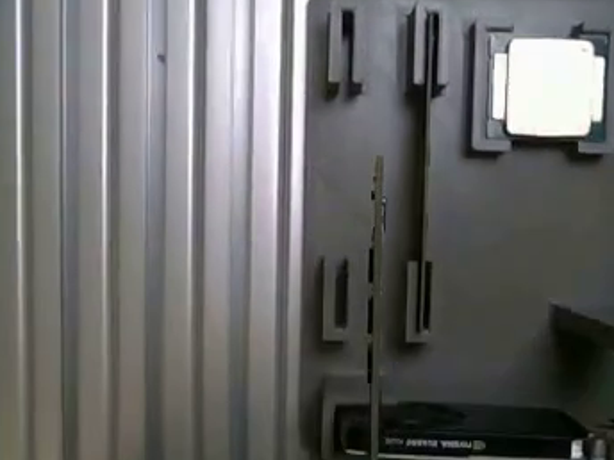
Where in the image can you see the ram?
(377, 359)

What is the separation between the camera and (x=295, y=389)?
33.1 centimetres

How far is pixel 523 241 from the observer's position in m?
0.323

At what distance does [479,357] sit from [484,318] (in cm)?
1.9

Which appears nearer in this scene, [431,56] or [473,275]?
[431,56]

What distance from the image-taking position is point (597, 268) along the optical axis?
0.324 metres

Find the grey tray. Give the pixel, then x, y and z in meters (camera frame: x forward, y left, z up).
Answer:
(457, 271), at (0.323, -0.069, -0.020)

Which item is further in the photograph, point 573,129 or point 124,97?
point 124,97

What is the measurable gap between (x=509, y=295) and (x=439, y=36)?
0.393ft

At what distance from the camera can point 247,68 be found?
33.2 centimetres

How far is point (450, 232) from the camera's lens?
1.059 ft

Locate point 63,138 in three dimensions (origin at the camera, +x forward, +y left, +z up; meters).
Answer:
(0.331, 0.113, 0.042)

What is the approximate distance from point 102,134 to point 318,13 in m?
0.114

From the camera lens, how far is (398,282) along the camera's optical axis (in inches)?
12.65

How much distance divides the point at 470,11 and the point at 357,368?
17.1 cm

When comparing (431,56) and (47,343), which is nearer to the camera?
(431,56)

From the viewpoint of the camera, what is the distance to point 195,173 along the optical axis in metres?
0.332

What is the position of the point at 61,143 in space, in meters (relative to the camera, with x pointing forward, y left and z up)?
(0.330, 0.114, 0.040)

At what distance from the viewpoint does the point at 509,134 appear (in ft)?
1.018

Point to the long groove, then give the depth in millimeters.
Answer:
(422, 163), 322 millimeters
